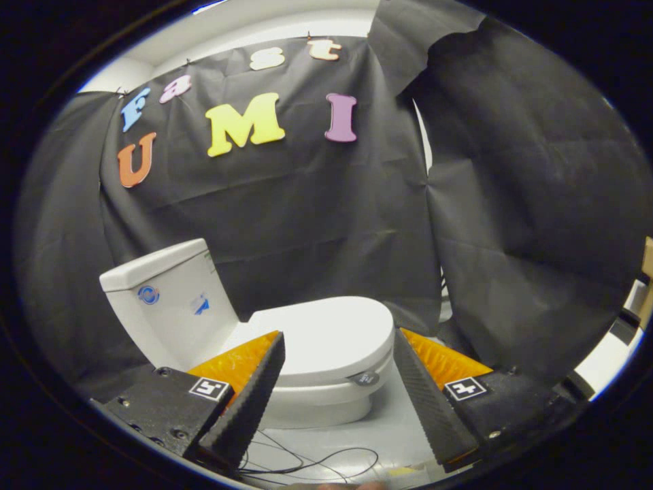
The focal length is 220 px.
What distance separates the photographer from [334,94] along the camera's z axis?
798mm

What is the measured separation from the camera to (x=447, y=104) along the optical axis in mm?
514

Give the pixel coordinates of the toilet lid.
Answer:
(326, 333)

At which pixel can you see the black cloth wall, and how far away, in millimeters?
(323, 204), 1007 millimeters

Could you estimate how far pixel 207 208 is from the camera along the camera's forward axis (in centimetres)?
91.7

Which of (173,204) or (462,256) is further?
(173,204)

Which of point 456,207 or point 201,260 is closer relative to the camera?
point 201,260

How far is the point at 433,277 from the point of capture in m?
0.959

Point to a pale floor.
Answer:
(391, 435)

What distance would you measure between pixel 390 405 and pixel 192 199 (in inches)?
51.39

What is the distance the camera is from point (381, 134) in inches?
34.09

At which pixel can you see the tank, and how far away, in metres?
(166,306), 0.342 metres

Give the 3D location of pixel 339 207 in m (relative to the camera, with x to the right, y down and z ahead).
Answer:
(0.058, -0.204, 1.019)

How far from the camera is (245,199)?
3.086 ft

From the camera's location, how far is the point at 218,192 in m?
0.903

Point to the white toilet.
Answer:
[309, 401]

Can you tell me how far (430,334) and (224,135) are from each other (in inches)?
60.89

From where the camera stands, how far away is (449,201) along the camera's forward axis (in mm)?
700

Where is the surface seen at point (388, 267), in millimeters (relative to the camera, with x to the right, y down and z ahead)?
(315, 130, 1092)

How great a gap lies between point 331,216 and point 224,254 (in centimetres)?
58.0

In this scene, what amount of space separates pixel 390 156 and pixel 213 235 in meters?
0.931

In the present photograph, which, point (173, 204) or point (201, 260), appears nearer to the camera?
point (201, 260)
